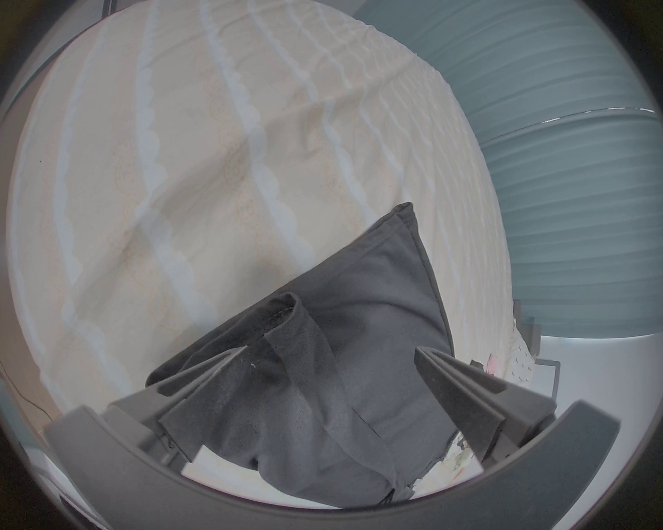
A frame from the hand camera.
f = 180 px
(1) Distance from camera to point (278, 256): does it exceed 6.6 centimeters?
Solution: Yes
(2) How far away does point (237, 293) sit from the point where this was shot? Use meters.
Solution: 0.105 meters
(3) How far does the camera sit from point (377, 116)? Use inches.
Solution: 7.5 inches
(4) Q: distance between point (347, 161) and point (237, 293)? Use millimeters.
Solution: 146 millimeters
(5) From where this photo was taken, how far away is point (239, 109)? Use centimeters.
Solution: 10.4 centimeters
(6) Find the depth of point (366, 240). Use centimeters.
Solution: 15.2 centimeters
